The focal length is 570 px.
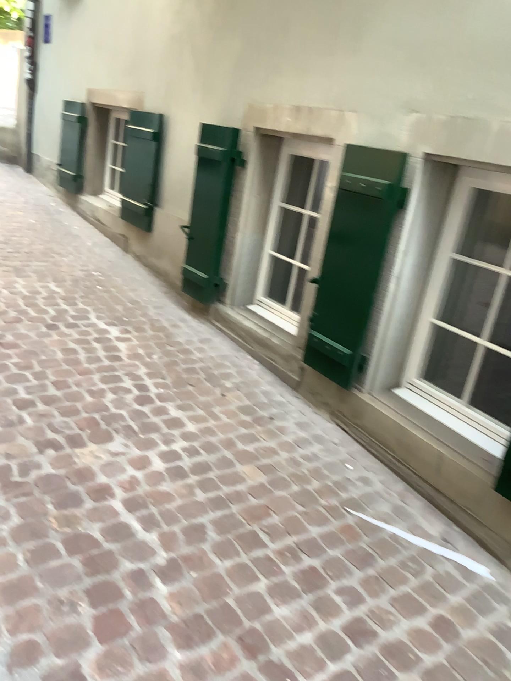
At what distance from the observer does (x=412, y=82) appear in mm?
2260

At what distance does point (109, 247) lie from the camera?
4637 millimetres

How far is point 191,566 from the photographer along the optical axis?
5.54 feet

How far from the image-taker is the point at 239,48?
3186 millimetres

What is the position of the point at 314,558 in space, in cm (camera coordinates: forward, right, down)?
(182, 19, 72)

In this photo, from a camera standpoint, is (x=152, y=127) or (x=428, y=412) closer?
(x=428, y=412)

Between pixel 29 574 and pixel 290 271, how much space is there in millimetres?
2335

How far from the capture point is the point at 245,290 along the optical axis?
3494 millimetres

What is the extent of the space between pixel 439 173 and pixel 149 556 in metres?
1.81

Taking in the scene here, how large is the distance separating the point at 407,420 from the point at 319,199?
1.61m

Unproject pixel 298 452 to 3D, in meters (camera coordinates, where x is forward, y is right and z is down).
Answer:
(2.40, 0.18, 0.50)

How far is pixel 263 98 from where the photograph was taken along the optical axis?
314cm

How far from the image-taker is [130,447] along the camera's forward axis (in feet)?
7.18

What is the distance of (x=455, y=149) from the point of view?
209cm

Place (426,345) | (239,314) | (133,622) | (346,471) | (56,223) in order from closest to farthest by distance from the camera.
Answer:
(133,622), (346,471), (426,345), (239,314), (56,223)

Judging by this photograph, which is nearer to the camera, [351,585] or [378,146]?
[351,585]

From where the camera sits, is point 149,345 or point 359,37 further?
point 149,345

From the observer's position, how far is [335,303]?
255cm

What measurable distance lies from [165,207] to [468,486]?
2.97 m

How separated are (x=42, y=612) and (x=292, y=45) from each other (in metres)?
2.60

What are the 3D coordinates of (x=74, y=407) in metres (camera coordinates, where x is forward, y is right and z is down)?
(2.37, -0.75, 0.31)

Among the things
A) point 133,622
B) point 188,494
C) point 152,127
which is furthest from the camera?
point 152,127

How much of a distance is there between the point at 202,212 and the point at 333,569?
225cm
